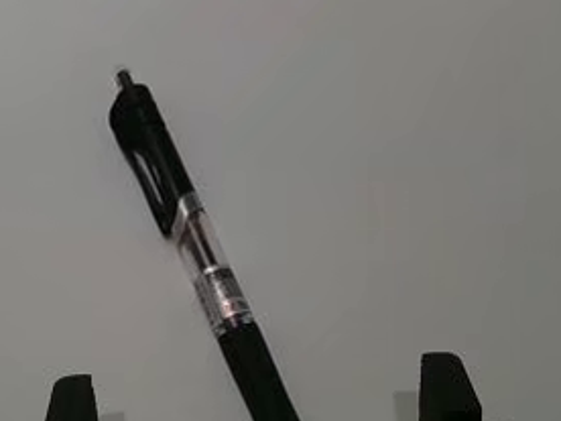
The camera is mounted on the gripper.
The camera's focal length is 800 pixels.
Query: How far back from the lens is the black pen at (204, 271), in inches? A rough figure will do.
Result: Approximately 9 in.
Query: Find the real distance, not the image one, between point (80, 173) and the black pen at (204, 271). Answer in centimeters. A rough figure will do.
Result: I get 5 cm.
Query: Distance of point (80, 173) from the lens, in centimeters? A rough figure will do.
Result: Around 24 cm.
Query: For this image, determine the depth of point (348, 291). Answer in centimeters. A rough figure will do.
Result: 23 cm from the camera.
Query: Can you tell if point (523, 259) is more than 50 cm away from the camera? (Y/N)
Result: N
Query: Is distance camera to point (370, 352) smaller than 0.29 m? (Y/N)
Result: Y
